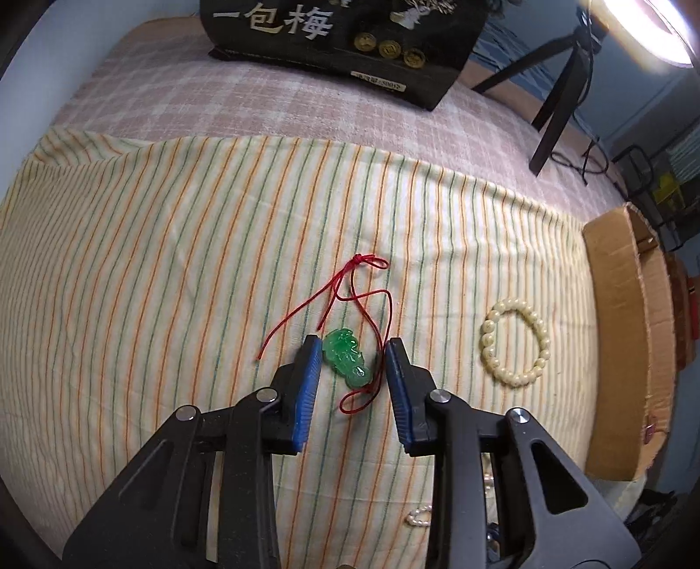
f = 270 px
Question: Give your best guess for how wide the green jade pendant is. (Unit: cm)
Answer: 1.5

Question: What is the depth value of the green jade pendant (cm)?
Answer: 11.9

